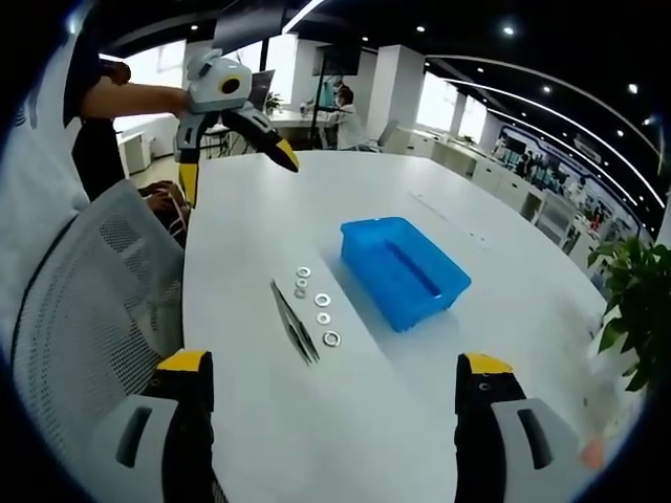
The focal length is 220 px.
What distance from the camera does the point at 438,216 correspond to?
0.53 m

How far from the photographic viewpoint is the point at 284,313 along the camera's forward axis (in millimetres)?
251

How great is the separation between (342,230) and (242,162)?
56.6 cm

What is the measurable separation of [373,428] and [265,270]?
24.1 cm

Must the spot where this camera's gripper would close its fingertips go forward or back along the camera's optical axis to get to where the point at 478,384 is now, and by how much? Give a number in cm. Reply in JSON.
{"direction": "back", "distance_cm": 5.6}

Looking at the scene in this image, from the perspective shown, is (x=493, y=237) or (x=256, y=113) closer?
(x=256, y=113)

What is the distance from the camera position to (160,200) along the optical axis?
642mm

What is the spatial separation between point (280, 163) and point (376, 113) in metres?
4.35

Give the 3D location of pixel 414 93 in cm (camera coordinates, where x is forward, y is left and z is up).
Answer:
(329.8, -151.7, 321.1)

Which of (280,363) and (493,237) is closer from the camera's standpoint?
(280,363)

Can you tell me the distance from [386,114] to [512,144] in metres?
3.04

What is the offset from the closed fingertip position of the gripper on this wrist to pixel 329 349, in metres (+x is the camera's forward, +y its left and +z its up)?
(0.099, 0.013, -0.038)

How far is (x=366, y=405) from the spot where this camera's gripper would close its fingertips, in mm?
100

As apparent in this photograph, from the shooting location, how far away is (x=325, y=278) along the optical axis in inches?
12.14

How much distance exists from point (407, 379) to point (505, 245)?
1.664 feet

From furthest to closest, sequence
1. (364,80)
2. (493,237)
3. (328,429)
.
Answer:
(364,80), (493,237), (328,429)

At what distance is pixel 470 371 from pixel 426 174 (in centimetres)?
93.2

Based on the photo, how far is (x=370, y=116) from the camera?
12.369 ft

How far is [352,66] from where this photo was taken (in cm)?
137.0

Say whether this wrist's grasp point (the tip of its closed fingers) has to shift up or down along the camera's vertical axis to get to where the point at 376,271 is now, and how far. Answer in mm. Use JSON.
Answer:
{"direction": "up", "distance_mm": 43}

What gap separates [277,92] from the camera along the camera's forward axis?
3.13m

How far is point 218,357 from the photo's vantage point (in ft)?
0.63

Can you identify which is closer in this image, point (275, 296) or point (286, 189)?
point (275, 296)

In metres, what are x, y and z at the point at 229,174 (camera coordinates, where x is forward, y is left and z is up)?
(0.574, 0.324, 0.246)

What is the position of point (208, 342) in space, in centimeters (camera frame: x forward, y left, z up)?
(20.1, 14.3, -9.4)

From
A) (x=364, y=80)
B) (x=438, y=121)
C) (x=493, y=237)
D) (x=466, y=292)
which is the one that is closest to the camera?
(x=466, y=292)

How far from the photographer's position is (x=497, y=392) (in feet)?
0.20
